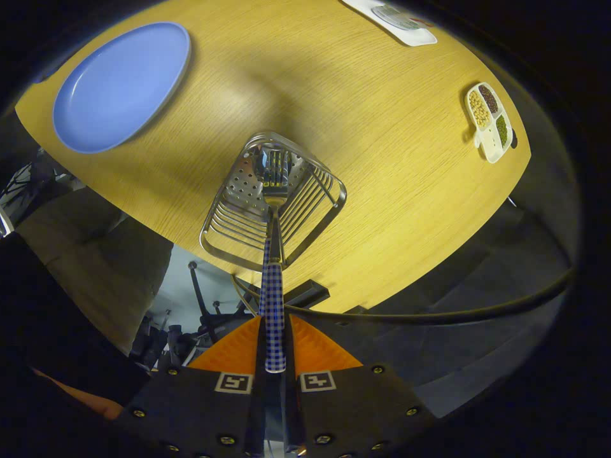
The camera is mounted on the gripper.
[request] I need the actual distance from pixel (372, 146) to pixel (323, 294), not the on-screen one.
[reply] Estimated: 0.280 meters.
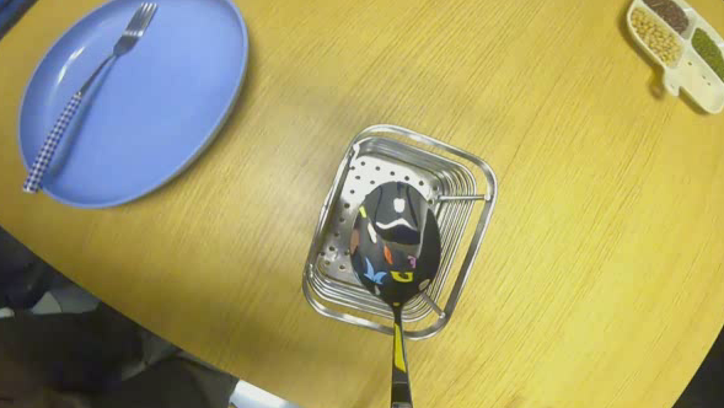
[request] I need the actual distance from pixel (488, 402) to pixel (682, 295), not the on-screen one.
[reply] Estimated: 0.229 meters.
